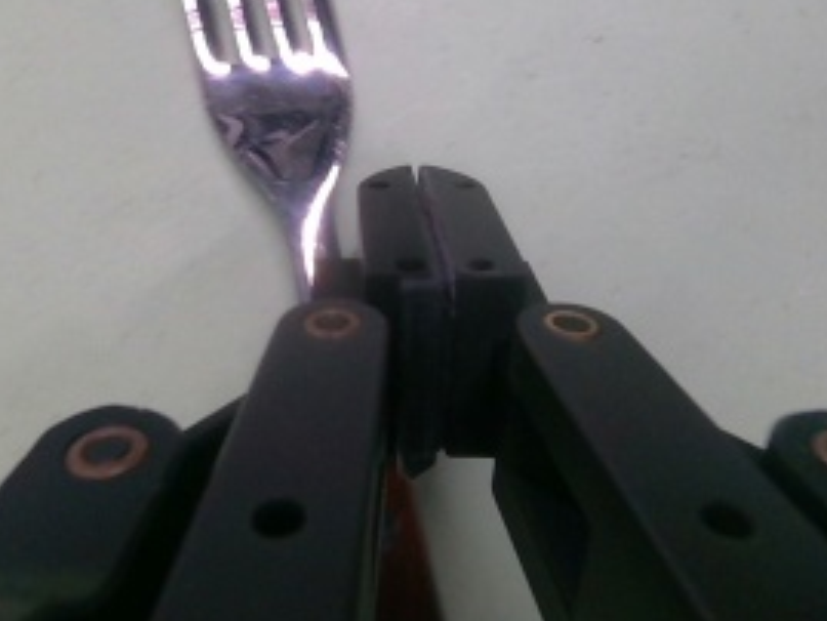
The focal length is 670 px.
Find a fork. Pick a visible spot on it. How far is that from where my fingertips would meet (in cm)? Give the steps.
Where the fingertips would meet: at (398, 260), depth ≈ 10.8 cm
Fork: at (265, 44), depth ≈ 10.9 cm
Ahead = object depth - fingertip depth = 10.9 - 10.8 = 0.1 cm
Right of the fingertips ≈ -2.2 cm
Down from the fingertips ≈ -3.6 cm
Total distance = √(ahead² + right² + down²) = √(0.1² + (-2.2)² + (-3.6)²) = 4.2 cm
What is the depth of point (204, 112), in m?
0.107
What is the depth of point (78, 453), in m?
0.062
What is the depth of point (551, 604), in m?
0.073
